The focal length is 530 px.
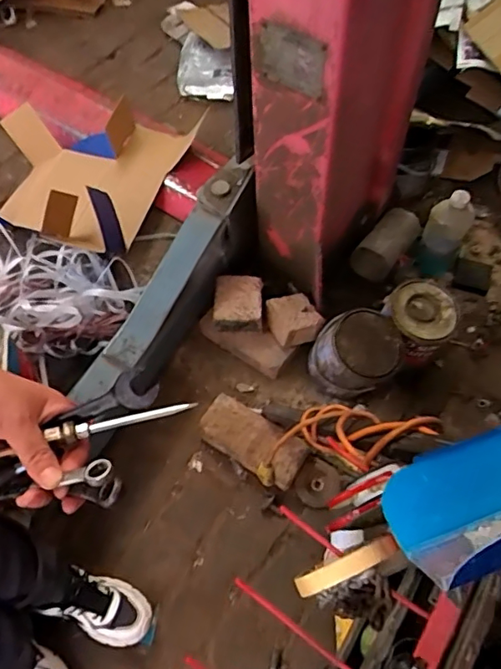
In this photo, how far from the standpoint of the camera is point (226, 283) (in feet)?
4.04

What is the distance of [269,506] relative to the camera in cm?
110.0

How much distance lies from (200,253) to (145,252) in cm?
34.9

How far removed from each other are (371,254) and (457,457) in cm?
98.0

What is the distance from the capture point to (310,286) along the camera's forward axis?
1229mm

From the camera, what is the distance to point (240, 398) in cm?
122.6

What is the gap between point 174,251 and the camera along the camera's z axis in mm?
1205

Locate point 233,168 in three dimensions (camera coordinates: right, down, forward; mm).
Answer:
(-38, -370, 1192)

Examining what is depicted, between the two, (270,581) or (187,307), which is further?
(187,307)

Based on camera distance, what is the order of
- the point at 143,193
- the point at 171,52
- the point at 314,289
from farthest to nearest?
the point at 171,52 → the point at 143,193 → the point at 314,289

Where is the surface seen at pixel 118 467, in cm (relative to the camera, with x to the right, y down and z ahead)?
(-28.1, 28.5, 114.0)

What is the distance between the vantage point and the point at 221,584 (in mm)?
1056

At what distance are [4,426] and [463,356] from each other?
1112 mm

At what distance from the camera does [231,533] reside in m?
1.10

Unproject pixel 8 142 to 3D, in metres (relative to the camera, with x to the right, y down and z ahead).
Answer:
(-0.738, -0.585, 1.627)

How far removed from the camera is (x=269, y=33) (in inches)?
31.74

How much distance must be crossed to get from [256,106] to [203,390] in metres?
0.60

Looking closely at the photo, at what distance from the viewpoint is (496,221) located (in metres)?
1.42

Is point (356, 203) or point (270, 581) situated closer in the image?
point (270, 581)

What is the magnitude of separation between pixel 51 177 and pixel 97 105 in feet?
0.94

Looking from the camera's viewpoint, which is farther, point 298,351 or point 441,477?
point 298,351

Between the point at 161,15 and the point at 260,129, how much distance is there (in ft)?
4.75

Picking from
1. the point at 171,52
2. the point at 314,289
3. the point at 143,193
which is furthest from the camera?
the point at 171,52
